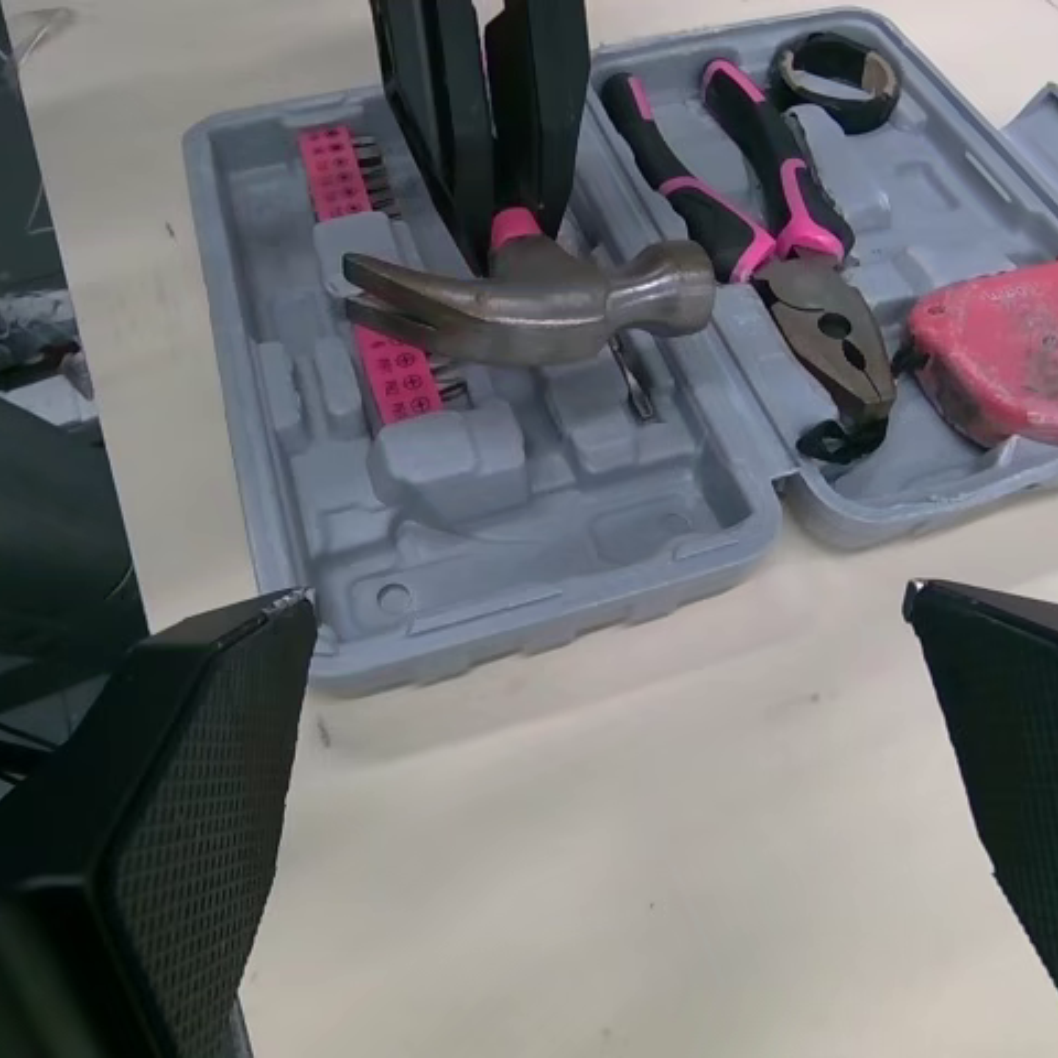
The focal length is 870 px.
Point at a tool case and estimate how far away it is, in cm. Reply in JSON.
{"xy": [519, 519], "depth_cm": 21.0}
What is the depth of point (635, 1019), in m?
0.162
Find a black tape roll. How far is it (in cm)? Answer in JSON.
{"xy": [832, 56], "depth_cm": 30.4}
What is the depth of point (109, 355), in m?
0.248
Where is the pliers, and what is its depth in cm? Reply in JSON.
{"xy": [823, 318], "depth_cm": 23.8}
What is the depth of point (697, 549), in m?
0.193
